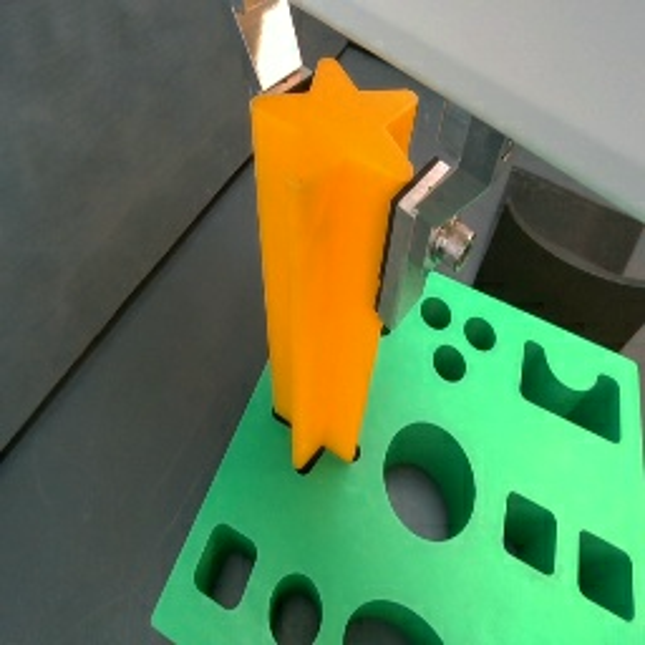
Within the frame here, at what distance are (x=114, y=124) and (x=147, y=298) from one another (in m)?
0.110

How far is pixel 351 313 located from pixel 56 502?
0.234 metres

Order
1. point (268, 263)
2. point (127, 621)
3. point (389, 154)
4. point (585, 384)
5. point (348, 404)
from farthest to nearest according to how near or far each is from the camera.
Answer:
1. point (585, 384)
2. point (127, 621)
3. point (348, 404)
4. point (268, 263)
5. point (389, 154)

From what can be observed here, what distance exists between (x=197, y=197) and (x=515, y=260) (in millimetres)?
287

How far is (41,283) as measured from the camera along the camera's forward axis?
0.287 metres

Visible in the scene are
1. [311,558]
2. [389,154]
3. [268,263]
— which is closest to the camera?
[389,154]

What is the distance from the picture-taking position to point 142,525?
25.4 cm

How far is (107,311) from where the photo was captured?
31.9cm

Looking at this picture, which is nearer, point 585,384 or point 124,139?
point 585,384

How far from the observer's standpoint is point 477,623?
0.629 ft

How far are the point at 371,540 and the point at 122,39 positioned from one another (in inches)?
13.77

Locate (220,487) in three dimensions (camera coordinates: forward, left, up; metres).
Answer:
(0.218, 0.052, -0.067)

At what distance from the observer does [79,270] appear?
304 millimetres

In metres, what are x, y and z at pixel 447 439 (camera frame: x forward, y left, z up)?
(0.241, -0.081, -0.053)

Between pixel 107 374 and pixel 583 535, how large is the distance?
32.7 centimetres

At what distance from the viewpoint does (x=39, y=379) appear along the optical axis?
285mm

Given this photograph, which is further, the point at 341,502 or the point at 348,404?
the point at 341,502

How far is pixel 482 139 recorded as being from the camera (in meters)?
0.096

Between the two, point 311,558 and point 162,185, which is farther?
point 162,185

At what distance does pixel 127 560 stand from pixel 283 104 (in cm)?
23.0

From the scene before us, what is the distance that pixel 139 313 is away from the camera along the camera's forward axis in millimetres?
330

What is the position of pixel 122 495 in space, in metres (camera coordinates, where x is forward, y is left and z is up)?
(0.262, 0.129, -0.085)

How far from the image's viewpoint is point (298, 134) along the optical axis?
115 mm
